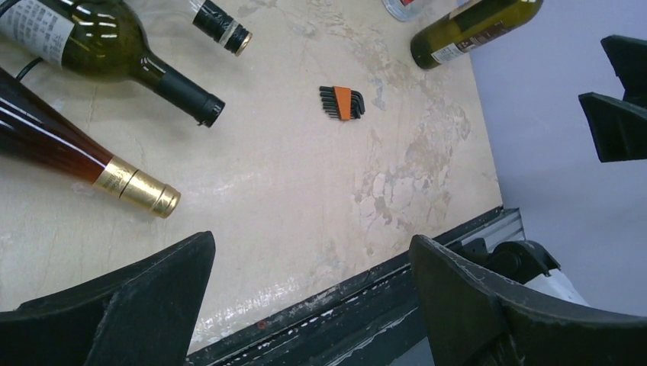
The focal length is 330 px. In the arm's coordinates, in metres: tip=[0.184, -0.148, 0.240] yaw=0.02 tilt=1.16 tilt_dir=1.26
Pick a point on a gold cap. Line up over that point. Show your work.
Gold cap: at (122, 179)
Spot straight below the gripper: (181, 246)
Offset right in the picture ≈ -0.063 m
Offset up in the picture ≈ 0.051 m
Picture right, in the arm's axes = (cos(yaw), sin(yaw)) = (cos(0.02), sin(0.02)) = (1.000, 0.020)
Picture up, in the arm's axes = (-sin(yaw), cos(yaw)) = (-0.020, 1.000)
Move = offset right · picture right + offset up · picture up = -0.063 · (1.000, 0.020) + 0.051 · (-0.020, 1.000) = (-0.064, 0.050) m
Target = tip + move = (0.184, -0.148) + (-0.064, 0.050) = (0.120, -0.098) m
Length of the move = √((-0.064)² + 0.050²) = 0.081 m
Lined up to begin with (within 0.02 m)? 0.081 ≥ 0.02, so no
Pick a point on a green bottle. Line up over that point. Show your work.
Green bottle: at (86, 36)
Spot straight below the gripper: (181, 246)
Offset right in the picture ≈ -0.100 m
Offset up in the picture ≈ 0.150 m
Picture right, in the arm's axes = (cos(yaw), sin(yaw)) = (cos(0.02), sin(0.02)) = (1.000, 0.020)
Picture up, in the arm's axes = (-sin(yaw), cos(yaw)) = (-0.020, 1.000)
Move = offset right · picture right + offset up · picture up = -0.100 · (1.000, 0.020) + 0.150 · (-0.020, 1.000) = (-0.103, 0.148) m
Target = tip + move = (0.184, -0.148) + (-0.103, 0.148) = (0.081, 0.000) m
Length of the move = √((-0.103)² + 0.148²) = 0.180 m
Lined up to begin with (within 0.02 m)? 0.180 ≥ 0.02, so no
